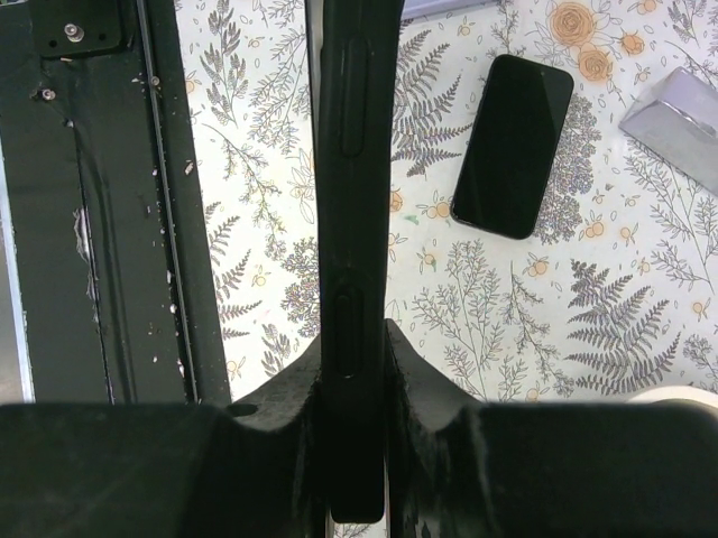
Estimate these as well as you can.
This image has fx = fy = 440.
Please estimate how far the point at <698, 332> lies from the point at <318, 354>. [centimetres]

About 39.5 cm

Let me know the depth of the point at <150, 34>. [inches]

About 14.5 in

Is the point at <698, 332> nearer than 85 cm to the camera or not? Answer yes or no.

Yes

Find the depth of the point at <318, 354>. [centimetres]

About 10.7 cm

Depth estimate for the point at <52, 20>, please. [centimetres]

About 35.6 cm

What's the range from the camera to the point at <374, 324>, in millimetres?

About 82 mm

